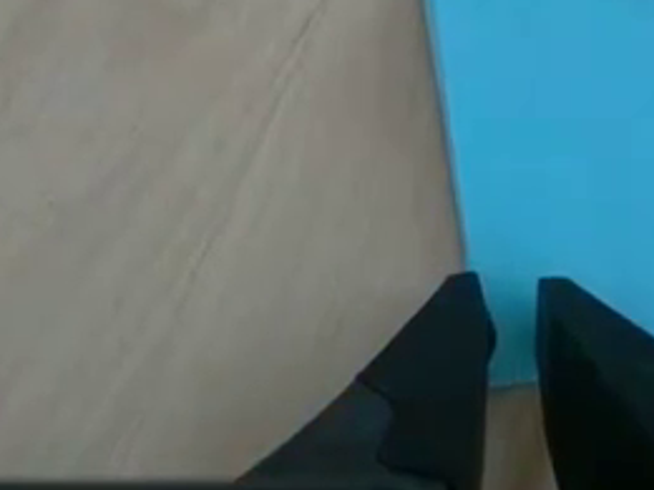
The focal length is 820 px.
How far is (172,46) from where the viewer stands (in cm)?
11.5

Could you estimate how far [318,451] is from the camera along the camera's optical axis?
65mm

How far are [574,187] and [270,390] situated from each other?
1.94 inches

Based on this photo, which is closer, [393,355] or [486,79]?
[393,355]

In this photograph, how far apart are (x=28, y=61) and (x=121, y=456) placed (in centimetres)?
5.3

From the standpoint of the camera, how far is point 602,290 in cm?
10.8

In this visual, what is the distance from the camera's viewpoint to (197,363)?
104 mm

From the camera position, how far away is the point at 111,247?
0.107m

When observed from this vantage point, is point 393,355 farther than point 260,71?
No

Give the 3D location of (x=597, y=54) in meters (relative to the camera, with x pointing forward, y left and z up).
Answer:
(0.115, -0.040, 0.028)

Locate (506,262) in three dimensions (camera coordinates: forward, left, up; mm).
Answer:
(109, -24, -2)

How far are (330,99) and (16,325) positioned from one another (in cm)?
4.9

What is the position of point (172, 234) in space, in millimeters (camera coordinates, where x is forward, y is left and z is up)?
(108, 19, 2)

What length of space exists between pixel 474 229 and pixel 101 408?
5.1cm

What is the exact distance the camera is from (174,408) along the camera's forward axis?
0.103 m

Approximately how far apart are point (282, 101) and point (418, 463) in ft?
0.211

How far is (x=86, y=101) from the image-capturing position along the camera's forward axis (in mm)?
112

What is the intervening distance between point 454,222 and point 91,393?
5.0 centimetres

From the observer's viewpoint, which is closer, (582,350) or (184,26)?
(582,350)

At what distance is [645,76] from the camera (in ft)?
0.377

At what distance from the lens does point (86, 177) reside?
109mm
